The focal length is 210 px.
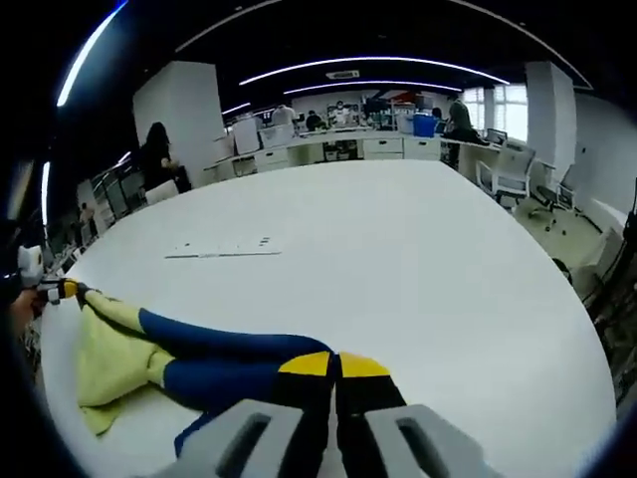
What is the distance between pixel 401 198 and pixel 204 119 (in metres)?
3.146

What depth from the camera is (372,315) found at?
198mm

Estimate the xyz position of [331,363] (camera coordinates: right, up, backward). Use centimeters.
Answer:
(0.1, -5.8, -10.0)

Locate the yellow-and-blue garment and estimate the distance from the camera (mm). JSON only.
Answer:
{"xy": [169, 349], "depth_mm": 153}

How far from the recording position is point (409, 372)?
0.143 m

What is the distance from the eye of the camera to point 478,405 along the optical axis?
0.329 ft

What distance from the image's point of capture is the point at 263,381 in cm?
12.3

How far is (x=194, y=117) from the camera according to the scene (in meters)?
1.934

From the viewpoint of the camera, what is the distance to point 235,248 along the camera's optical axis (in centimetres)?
33.8

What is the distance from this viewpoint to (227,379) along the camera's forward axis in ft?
0.400

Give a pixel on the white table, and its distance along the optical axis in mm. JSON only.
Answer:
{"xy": [418, 269], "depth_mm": 242}

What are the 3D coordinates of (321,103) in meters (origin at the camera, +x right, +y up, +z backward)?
(-0.233, 4.424, -4.964)

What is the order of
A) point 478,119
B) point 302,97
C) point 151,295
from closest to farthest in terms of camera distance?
point 151,295 → point 478,119 → point 302,97

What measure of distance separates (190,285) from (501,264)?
45.6 centimetres

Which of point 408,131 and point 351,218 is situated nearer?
point 351,218

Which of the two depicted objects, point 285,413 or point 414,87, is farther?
point 414,87

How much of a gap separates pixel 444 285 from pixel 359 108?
608.7cm

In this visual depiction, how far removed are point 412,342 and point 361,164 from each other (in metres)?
0.708

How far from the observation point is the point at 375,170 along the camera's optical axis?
0.640m
